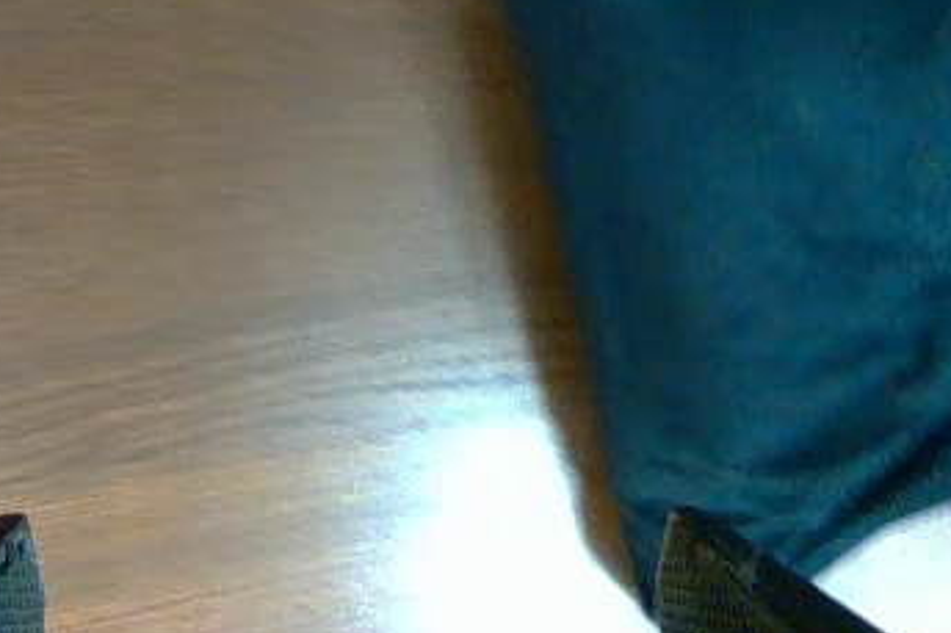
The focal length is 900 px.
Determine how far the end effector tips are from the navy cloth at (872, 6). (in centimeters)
26.6 centimeters.
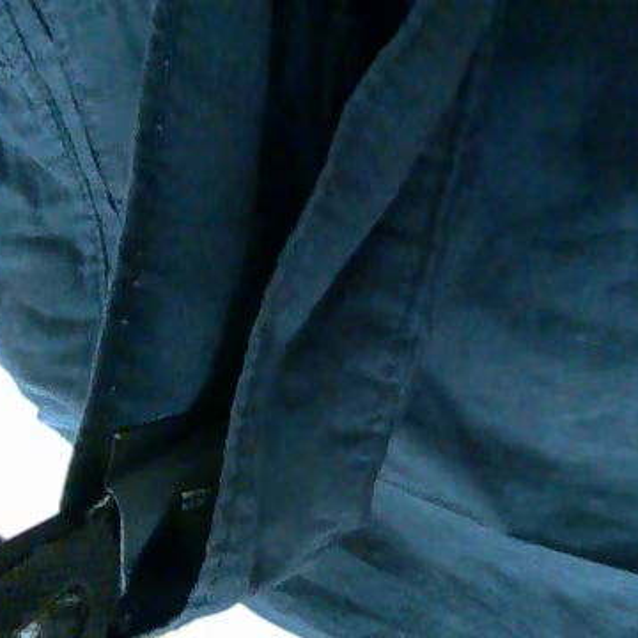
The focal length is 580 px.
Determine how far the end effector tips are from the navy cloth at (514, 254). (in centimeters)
8.0 centimeters.
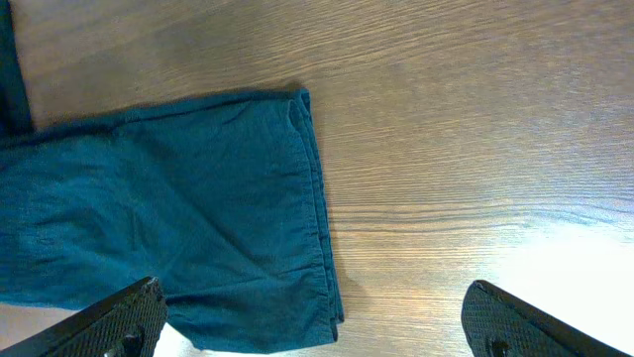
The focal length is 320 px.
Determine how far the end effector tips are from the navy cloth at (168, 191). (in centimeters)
37.1 centimeters.
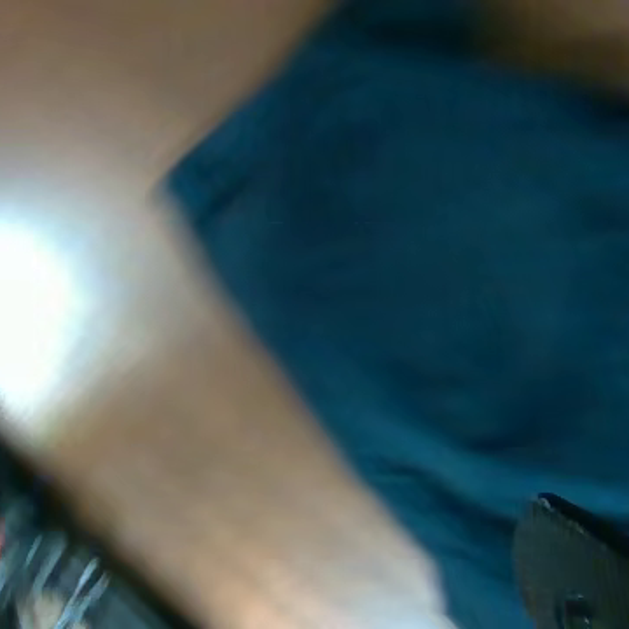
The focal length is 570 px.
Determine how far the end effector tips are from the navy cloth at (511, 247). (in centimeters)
27.9 centimeters.
